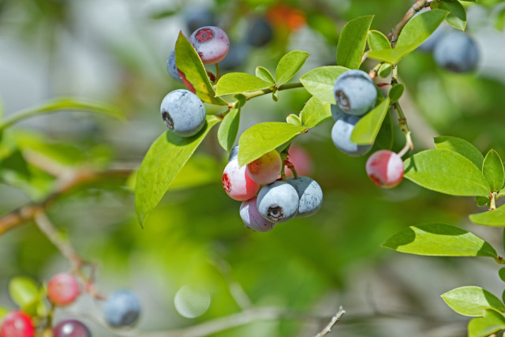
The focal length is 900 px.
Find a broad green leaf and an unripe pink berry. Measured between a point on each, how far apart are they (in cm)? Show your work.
Broad green leaf: pixel (439, 241), depth ~ 27.2 cm
Unripe pink berry: pixel (238, 181), depth ~ 27.3 cm
Difference across the image ~ 6.3 cm
Depth difference = 27.3 - 27.2 = 0.1 cm
Straight-line distance = sqrt(difference across the image**2 + depth difference**2) = sqrt(6.3**2 + 0.1**2) = 6.3 cm
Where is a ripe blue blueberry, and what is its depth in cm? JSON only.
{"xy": [183, 113], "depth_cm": 27.7}
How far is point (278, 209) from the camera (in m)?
0.263
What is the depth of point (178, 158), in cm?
28.7
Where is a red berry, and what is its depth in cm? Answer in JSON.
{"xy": [385, 168], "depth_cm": 25.4}
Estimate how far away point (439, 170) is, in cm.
26.3
